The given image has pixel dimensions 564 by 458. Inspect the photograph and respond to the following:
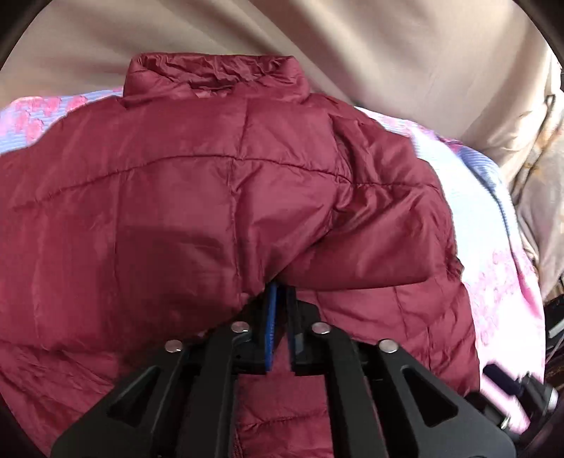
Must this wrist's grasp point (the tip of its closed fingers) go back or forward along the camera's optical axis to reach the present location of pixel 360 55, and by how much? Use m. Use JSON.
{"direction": "forward", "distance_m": 0.066}

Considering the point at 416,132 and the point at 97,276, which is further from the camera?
the point at 416,132

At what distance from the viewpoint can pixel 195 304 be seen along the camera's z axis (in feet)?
0.330

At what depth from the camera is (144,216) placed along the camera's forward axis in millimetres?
101

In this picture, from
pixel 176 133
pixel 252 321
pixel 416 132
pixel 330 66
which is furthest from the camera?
pixel 416 132

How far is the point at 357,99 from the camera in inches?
10.75

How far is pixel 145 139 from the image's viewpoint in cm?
11.3

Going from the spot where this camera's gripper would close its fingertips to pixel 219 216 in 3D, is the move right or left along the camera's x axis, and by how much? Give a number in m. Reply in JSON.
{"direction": "left", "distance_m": 0.031}

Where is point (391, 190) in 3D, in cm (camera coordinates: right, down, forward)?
(7.3, -2.7, 13.0)

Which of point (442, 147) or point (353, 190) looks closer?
point (353, 190)

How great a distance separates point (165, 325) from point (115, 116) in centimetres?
16.1

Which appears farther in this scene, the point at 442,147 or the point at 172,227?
the point at 442,147

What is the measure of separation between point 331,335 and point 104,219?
0.136 metres

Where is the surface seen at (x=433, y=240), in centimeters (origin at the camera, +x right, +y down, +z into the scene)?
(9.9, 0.6, 11.8)

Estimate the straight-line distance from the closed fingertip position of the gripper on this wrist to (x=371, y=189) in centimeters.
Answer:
8.5

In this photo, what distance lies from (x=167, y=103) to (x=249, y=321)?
0.525 feet

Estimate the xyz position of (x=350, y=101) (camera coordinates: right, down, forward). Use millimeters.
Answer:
(106, -199, 278)

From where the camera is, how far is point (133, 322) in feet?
0.306

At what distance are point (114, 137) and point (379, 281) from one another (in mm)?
201

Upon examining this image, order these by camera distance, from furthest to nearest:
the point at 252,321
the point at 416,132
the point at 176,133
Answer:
the point at 416,132 > the point at 176,133 > the point at 252,321

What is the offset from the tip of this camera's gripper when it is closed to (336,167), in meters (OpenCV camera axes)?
(0.035, -0.076, 0.002)

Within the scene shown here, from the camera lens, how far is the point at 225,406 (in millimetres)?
41

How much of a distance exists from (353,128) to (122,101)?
0.207 m

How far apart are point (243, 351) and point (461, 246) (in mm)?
321

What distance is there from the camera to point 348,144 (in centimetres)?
14.2

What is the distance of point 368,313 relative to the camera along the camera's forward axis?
11.9cm

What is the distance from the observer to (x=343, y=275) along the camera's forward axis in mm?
112
